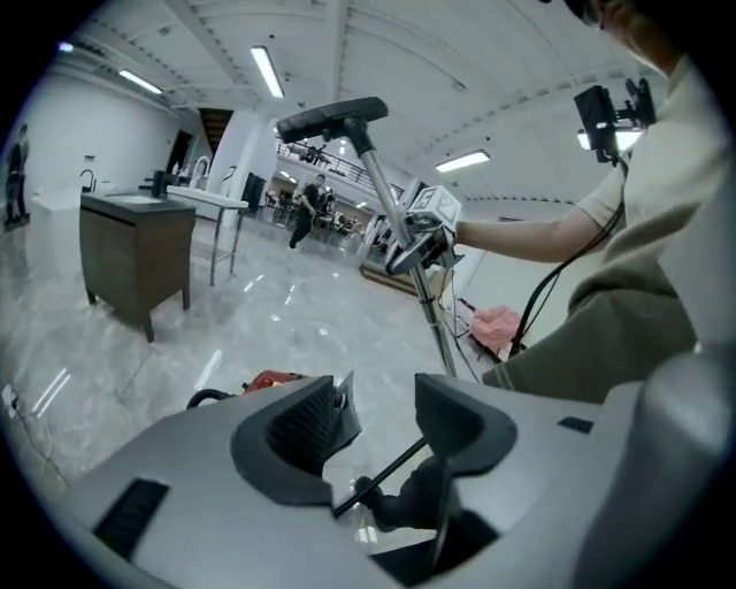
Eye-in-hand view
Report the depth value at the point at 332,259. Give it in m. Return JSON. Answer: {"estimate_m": 4.05}
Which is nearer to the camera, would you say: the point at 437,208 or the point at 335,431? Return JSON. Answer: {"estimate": "point at 437,208"}
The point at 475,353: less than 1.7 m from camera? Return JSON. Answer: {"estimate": false}
